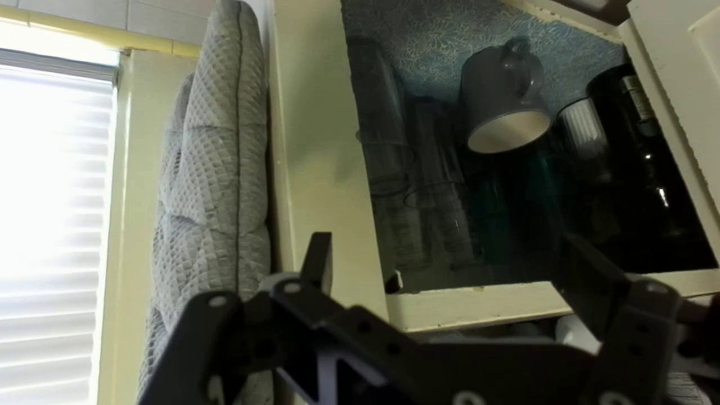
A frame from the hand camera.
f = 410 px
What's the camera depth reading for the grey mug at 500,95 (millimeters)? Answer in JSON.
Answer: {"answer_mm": 467}
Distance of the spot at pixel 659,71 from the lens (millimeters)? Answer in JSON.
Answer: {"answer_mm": 453}
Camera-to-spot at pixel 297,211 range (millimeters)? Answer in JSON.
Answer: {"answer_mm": 199}
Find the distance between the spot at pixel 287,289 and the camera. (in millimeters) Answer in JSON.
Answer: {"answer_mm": 114}
